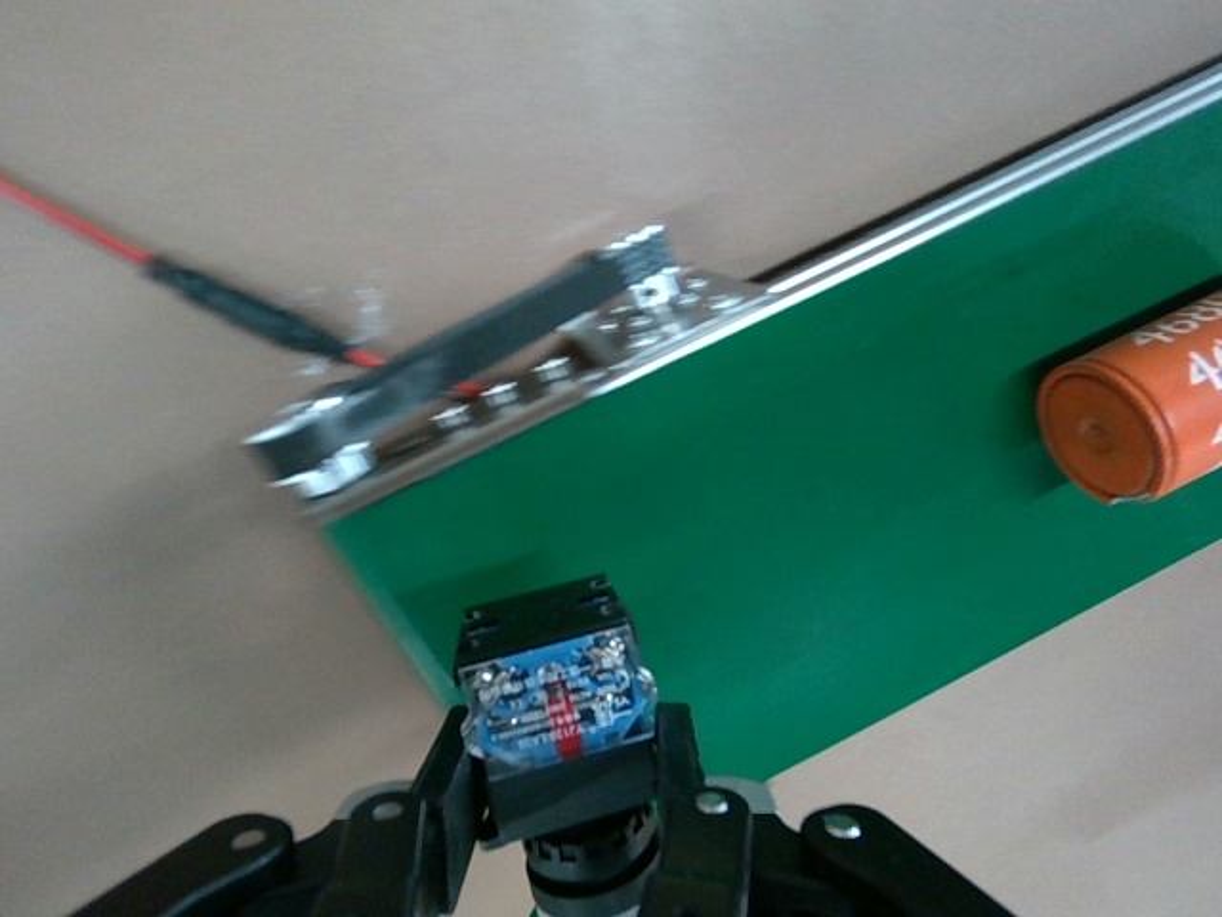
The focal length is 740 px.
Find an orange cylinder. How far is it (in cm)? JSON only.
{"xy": [1131, 411], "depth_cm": 19.6}
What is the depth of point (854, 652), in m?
0.237
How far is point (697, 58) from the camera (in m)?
0.232
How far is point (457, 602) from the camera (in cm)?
20.4
